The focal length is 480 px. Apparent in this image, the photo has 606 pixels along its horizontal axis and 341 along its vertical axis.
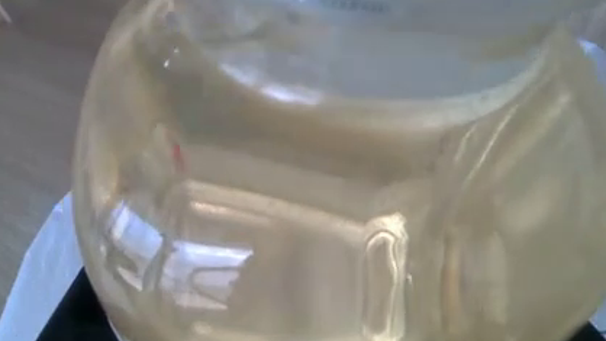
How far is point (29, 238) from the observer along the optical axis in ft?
1.20

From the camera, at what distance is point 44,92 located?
0.50 meters

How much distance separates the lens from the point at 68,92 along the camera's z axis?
0.50 m

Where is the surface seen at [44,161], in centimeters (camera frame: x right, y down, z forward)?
(-24.8, -0.9, 42.5)

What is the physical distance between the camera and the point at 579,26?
396 mm

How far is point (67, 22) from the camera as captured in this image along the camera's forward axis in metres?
0.60

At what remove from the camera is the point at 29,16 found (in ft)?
1.85

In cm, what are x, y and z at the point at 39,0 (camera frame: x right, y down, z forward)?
(-33.1, -21.4, 56.8)

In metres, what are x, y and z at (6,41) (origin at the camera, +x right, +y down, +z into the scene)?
(-0.372, -0.163, 0.559)

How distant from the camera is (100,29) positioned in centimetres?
58.2

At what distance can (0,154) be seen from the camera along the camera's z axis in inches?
17.33

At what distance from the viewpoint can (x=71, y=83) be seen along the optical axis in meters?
0.51
